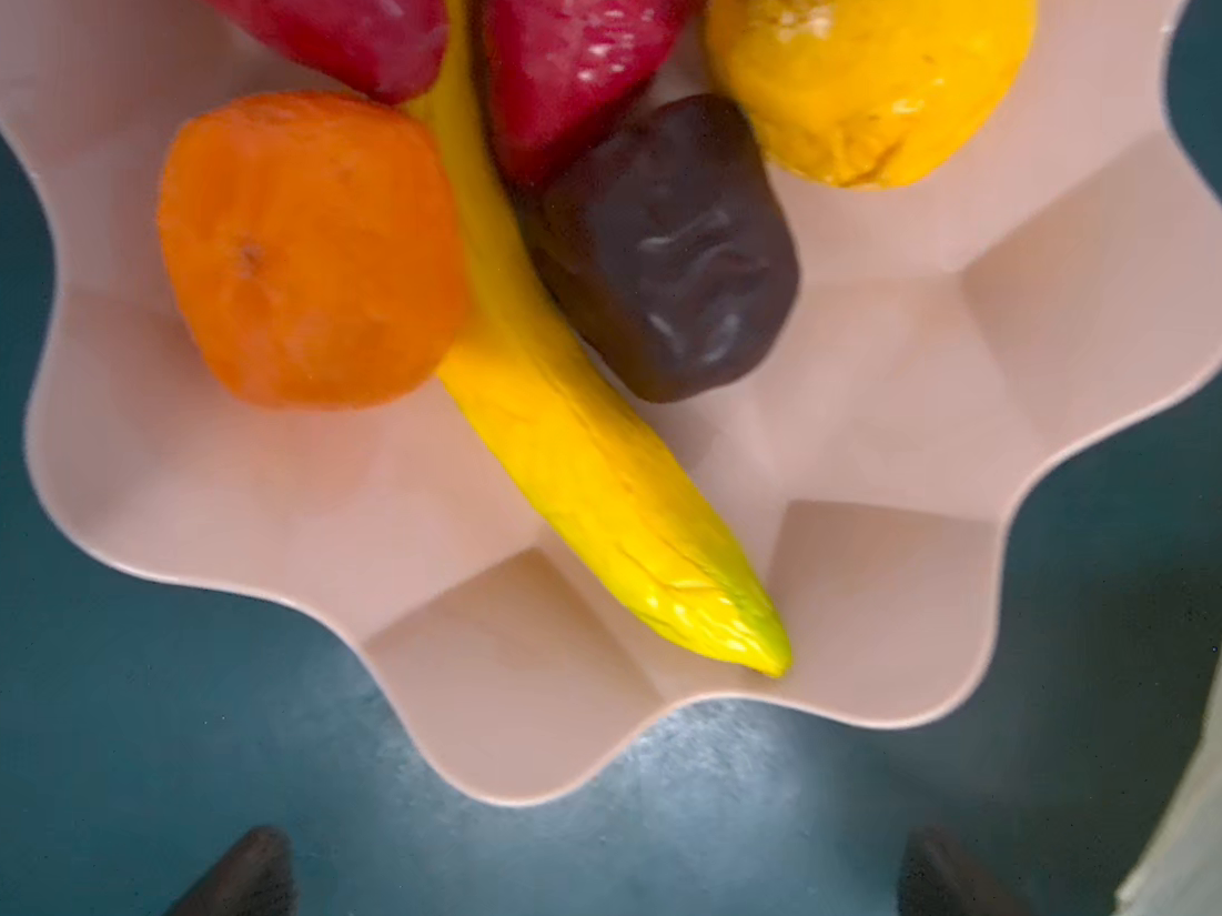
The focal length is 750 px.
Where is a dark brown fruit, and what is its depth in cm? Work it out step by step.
Location: (668, 253)
Opposite edges: (554, 298), (782, 209)
Apparent span = √((782 − 554)² + (298 − 209)²) = 245 px
Physical span ≈ 5.1 cm
Depth = focal length × physical span / apparent span = 750 × 5.1 / 245 = 15.6 cm
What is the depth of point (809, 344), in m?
0.20
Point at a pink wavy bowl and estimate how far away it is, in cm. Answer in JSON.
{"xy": [1096, 331], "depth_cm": 17.3}
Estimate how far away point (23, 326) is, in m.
0.19
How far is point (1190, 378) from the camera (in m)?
0.16
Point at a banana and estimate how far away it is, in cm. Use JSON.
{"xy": [579, 436], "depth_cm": 16.3}
